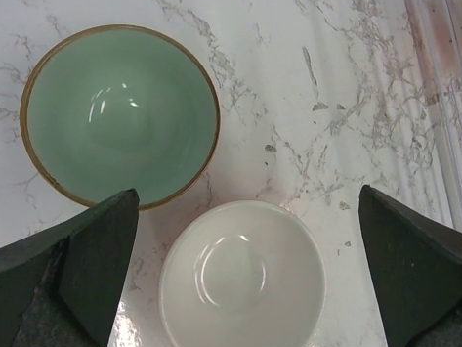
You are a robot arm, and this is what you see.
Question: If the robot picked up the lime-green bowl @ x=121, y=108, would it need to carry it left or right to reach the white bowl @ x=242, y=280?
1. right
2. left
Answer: 1

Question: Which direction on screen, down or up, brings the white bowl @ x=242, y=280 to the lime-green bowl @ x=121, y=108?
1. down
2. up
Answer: 2

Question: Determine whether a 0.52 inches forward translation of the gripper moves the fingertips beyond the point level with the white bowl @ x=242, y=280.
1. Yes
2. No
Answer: 2

